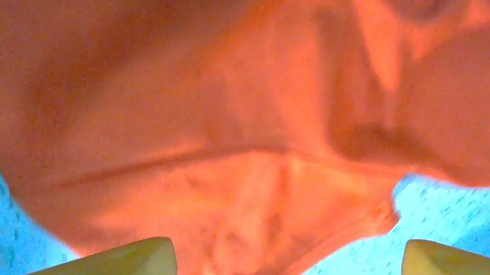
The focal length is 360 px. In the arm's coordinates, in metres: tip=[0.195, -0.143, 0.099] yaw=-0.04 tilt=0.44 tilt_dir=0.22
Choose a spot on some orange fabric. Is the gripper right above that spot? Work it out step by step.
Orange fabric: at (223, 81)
Spot straight below the gripper: (210, 138)
Gap right in the picture ~ 0.008 m
Gap up in the picture ~ 0.027 m
Picture right, in the arm's axes = (cos(yaw), sin(yaw)) = (cos(-0.04), sin(-0.04)) = (0.999, -0.040)
Picture up, in the arm's axes = (-sin(yaw), cos(yaw)) = (0.040, 0.999)
Move = gap right * picture right + gap up * picture up = 0.008 * (0.999, -0.040) + 0.027 * (0.040, 0.999) = (0.009, 0.027) m
Goal = tip + move = (0.195, -0.143) + (0.009, 0.027) = (0.204, -0.116) m
Length of the move = sqrt(0.009**2 + 0.027**2) = 0.028 m
Lined up (within 0.02 m)? 0.028 >= 0.02, so no
